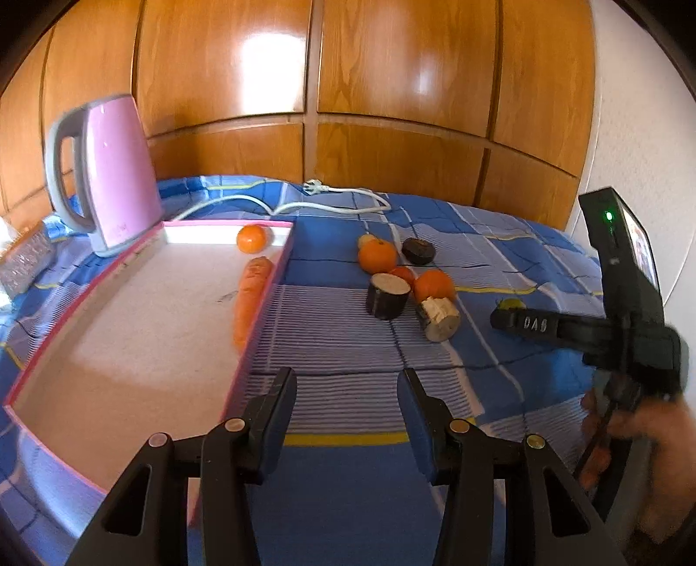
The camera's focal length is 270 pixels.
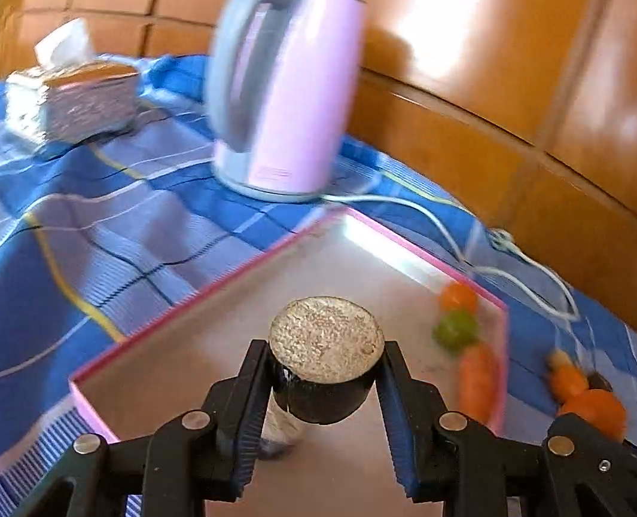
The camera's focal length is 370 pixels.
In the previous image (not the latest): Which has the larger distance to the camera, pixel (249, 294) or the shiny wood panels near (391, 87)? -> The shiny wood panels near (391, 87).
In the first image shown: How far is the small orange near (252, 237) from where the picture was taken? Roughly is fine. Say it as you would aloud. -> Twenty-seven centimetres.
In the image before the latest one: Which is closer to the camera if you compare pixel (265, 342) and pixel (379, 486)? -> Pixel (379, 486).
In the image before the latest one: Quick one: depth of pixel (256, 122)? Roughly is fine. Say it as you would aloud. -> Forty centimetres.
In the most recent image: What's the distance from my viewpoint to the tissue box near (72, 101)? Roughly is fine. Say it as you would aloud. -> Thirty-three centimetres.
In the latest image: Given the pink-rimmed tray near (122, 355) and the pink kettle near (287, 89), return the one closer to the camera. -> The pink-rimmed tray.
